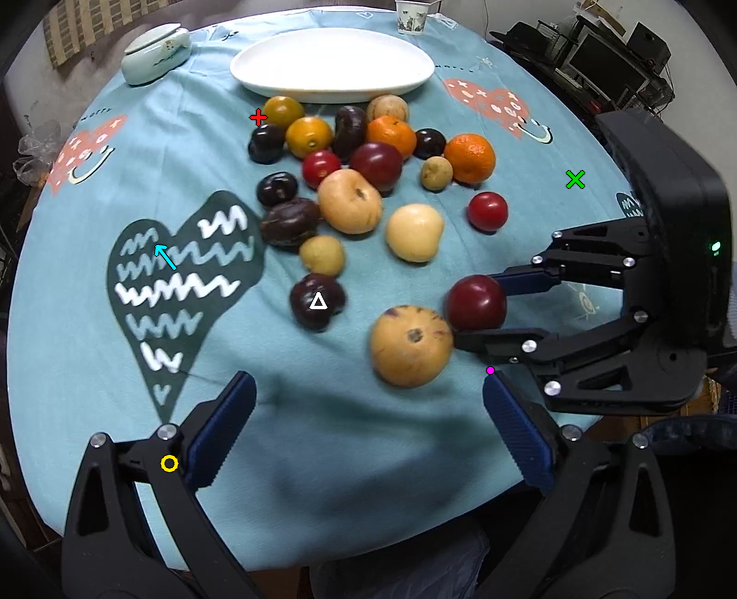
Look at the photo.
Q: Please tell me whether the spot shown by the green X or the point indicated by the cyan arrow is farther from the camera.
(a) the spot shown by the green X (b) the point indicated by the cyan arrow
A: a
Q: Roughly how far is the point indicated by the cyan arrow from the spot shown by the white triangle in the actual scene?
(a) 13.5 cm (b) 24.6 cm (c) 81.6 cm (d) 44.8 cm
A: a
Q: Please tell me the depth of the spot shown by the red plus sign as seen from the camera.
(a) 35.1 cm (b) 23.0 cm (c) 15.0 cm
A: b
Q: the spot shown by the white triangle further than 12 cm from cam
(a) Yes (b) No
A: a
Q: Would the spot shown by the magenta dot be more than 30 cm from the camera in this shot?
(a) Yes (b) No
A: b
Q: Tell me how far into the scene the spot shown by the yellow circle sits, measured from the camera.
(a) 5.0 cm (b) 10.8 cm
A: a
